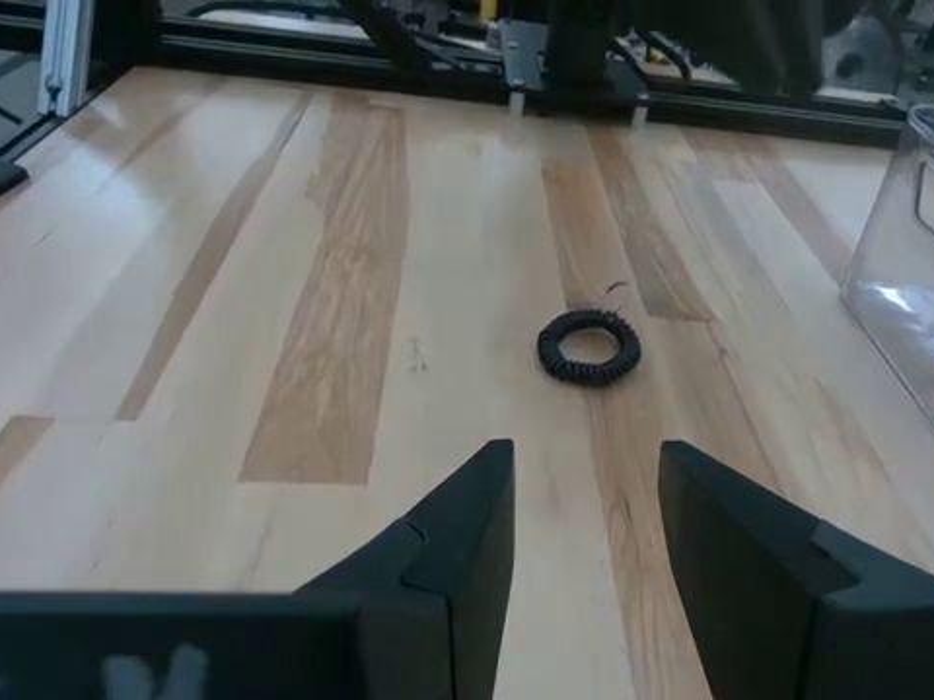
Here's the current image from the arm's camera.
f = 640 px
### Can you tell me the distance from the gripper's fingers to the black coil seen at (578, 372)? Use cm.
18 centimeters

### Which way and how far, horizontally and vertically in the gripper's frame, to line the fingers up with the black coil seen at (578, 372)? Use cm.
1 centimeter to the right and 5 centimeters down

